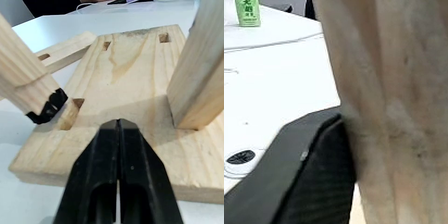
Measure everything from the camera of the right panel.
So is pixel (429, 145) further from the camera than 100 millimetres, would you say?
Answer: nope
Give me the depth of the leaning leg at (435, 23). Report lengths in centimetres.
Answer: around 5.5 centimetres
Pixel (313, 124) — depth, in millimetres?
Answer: around 78 millimetres
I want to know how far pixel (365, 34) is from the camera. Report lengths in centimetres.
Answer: around 6.2 centimetres
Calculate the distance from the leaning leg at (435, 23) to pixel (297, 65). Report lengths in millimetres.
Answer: around 676 millimetres
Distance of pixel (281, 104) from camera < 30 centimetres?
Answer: nope
